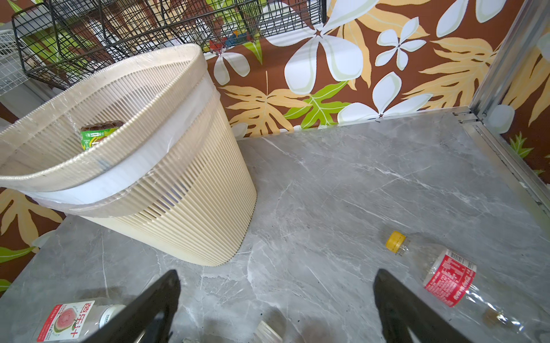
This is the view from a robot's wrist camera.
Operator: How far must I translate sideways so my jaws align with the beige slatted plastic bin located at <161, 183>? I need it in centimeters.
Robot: Left: 12.3 cm
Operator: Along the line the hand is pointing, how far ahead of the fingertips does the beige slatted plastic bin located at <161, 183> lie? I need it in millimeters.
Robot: 116 mm
